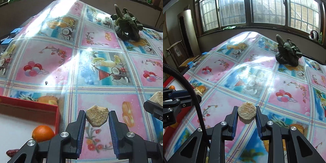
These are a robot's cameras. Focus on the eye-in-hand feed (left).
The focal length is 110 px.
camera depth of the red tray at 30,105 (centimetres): 17.5
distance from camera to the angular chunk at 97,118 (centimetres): 11.0
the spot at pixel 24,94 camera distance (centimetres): 21.4
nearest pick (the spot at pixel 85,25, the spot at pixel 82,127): spot at pixel 82,127
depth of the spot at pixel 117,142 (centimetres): 6.6
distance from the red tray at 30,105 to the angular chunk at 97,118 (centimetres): 12.4
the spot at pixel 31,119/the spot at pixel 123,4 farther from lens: spot at pixel 123,4
